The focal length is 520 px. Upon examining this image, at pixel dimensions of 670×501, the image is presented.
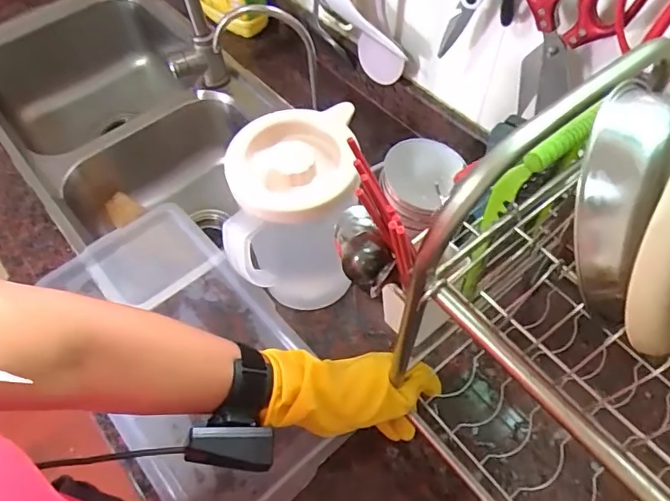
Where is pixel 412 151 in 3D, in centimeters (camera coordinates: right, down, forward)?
(10.1, -12.8, 66.9)

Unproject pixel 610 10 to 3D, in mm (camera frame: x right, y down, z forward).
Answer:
(257, -224, 483)

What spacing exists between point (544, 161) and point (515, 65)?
36.1 centimetres

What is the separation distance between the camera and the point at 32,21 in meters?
1.035

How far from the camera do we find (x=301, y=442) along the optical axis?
0.569 metres

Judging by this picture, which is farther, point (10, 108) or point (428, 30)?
point (10, 108)

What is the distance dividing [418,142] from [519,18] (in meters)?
0.178

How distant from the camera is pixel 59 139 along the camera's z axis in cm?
122.6

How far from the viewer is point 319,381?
1.524 feet

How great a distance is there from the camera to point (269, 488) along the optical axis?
54.6 centimetres

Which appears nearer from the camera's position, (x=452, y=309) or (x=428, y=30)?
(x=452, y=309)

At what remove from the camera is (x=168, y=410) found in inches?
16.35

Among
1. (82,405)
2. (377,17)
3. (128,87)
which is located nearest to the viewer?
(82,405)

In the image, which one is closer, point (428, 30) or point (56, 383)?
point (56, 383)

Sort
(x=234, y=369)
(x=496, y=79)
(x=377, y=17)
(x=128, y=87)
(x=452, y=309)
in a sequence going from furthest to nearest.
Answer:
(x=128, y=87) > (x=377, y=17) > (x=496, y=79) > (x=234, y=369) > (x=452, y=309)

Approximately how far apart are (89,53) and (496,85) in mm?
1061

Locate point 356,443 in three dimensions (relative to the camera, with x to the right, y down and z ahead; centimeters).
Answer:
(2.4, 21.0, 56.1)

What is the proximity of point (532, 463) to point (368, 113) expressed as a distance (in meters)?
0.590

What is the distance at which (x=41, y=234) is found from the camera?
74.4cm

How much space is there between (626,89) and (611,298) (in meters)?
0.114

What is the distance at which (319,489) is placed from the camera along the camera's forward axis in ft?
1.777

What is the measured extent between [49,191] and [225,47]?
0.418 meters

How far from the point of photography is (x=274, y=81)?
3.126ft
